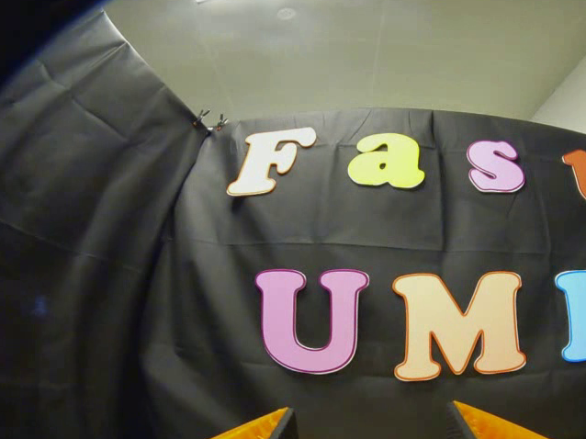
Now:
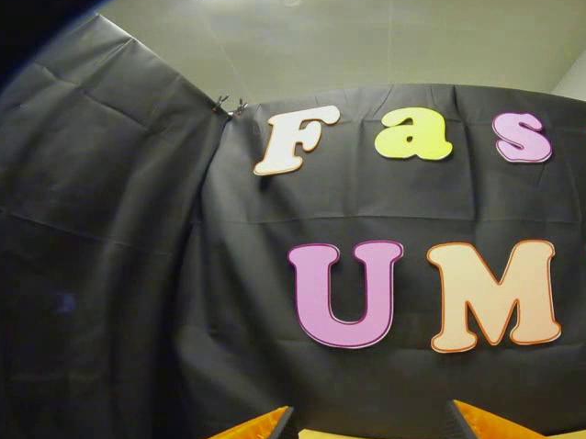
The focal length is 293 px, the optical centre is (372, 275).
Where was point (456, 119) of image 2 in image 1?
[430, 147]
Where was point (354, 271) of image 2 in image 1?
[320, 298]
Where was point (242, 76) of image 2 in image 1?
[228, 89]
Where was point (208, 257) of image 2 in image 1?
[177, 276]
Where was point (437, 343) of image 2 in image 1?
[401, 371]
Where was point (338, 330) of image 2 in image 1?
[302, 355]
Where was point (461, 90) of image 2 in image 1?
[439, 116]
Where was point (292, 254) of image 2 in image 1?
[259, 279]
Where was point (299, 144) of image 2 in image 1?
[274, 166]
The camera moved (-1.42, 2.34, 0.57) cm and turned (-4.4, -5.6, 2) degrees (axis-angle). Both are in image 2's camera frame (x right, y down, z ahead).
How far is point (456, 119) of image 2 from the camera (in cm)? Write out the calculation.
Same point in image 1: (430, 147)
Lens distortion: too large to triangulate
Depth ≈ 81.6 cm
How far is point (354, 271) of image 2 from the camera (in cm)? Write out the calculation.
Same point in image 1: (320, 298)
Lens distortion: small
Corrected for the turn = (320, 298) rotated by (4.4, 5.6, -2) degrees = (350, 277)
Disparity in y = 277 − 271 = 6 px, too small to triangulate
Depth ≈ 77.1 cm
